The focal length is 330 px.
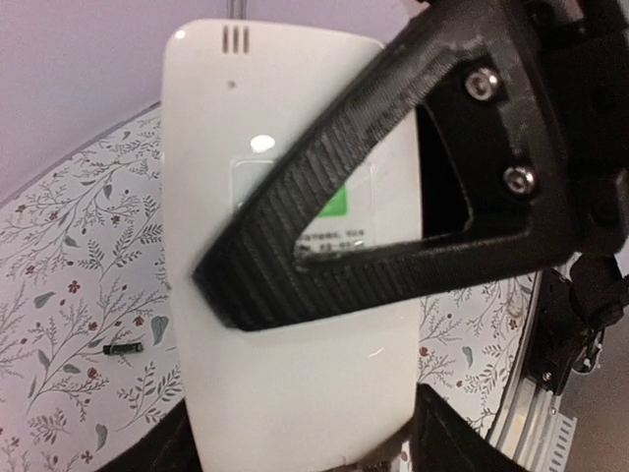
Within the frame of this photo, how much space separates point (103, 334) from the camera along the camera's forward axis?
0.984ft

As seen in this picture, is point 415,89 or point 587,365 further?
point 587,365

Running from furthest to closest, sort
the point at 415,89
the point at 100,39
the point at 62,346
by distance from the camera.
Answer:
1. the point at 100,39
2. the point at 62,346
3. the point at 415,89

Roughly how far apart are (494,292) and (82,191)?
0.604 metres

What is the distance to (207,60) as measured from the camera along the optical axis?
54mm

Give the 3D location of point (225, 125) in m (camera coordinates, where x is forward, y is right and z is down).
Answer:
(0.056, -0.015, -0.019)

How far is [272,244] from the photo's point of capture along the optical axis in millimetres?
54

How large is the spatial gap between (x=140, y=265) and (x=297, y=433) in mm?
354

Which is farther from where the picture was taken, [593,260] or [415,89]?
[593,260]

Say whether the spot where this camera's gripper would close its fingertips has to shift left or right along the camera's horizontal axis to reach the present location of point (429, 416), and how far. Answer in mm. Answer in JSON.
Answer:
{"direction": "right", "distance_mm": 31}

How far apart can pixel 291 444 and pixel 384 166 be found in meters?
0.064

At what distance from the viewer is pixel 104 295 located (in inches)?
12.88

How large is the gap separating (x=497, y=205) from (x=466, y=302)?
1.229 feet

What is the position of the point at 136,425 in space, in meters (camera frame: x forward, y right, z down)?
(0.252, -0.166, 0.184)

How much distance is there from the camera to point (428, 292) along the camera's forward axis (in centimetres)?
6.1

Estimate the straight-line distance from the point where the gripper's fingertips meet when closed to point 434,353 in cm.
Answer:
29.8

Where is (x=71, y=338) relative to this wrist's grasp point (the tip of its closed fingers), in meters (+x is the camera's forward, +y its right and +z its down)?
(0.195, -0.262, 0.064)

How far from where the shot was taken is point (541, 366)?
0.330 metres

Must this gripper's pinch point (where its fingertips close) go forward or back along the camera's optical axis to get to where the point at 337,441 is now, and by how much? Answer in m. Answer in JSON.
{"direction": "back", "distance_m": 0.024}

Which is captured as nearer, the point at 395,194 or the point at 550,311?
the point at 395,194

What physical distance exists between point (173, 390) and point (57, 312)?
0.171 meters

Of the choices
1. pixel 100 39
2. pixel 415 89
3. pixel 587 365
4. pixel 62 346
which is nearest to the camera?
pixel 415 89

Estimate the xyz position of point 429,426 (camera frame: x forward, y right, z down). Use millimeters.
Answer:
(74, 31, 51)

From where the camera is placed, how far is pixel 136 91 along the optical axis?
1.746ft

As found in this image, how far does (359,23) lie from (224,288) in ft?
1.915

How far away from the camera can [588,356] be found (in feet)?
1.155

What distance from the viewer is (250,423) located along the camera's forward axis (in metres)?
0.061
